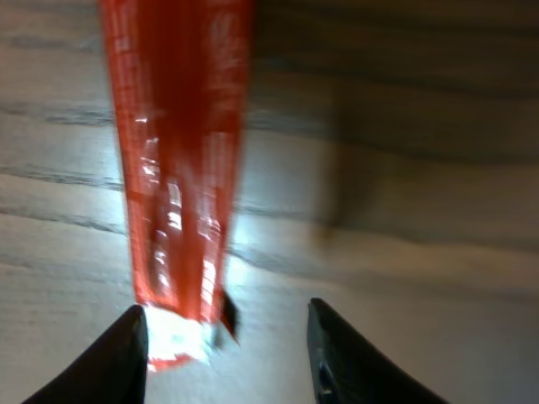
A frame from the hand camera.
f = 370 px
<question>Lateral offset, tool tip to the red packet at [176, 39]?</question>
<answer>left 9 mm</answer>
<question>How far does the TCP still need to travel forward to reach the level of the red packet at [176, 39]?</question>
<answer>12 mm</answer>
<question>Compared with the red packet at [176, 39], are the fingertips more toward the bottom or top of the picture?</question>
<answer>bottom</answer>
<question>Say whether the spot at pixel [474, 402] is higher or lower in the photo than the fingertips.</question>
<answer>lower</answer>
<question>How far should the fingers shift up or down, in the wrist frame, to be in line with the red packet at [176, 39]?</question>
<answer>up 70 mm</answer>
